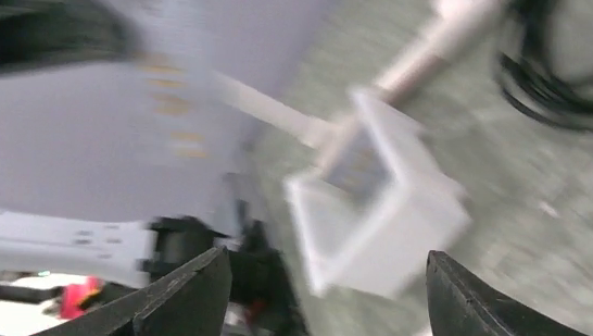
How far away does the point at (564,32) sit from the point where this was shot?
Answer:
~33.9 cm.
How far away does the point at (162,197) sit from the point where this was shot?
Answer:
~85.0 cm.
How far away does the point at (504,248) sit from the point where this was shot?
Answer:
~31.9 cm.
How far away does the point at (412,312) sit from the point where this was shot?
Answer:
~37.2 cm.
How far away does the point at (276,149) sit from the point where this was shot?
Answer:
~72.4 cm.
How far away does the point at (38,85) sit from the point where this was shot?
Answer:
~71.1 cm.
